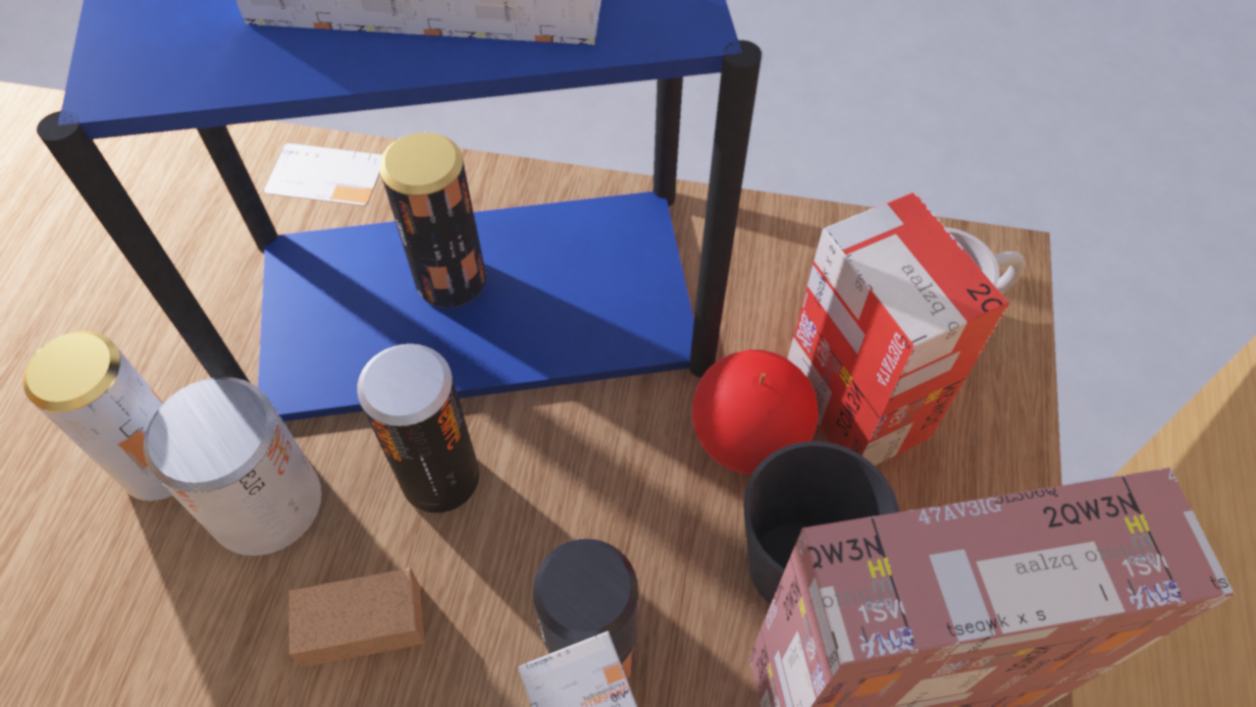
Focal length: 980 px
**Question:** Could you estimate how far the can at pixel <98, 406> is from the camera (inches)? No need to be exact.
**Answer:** ~22 inches

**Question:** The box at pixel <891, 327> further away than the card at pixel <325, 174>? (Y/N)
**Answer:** N

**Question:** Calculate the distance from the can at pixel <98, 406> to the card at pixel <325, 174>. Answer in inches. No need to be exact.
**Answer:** ~12 inches

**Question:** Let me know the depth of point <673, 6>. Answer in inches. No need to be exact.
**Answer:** ~19 inches

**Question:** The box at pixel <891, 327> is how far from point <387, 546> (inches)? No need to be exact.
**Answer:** ~14 inches

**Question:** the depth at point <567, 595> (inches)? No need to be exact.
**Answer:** ~19 inches

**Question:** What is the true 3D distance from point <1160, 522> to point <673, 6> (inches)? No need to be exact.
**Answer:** ~13 inches

